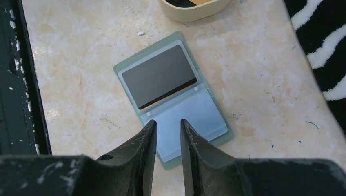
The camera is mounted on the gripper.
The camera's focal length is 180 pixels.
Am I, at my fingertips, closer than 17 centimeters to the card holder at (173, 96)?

Yes

